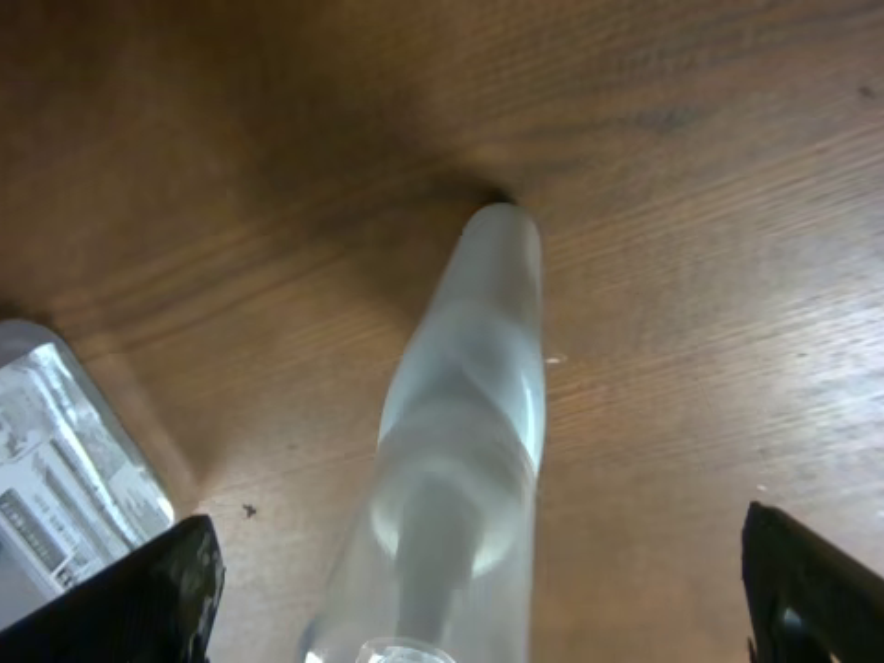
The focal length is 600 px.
<question>What's the distance to the bottle at [428, 597] from the camera position? No need to be exact.</question>
<answer>About 3 inches</answer>
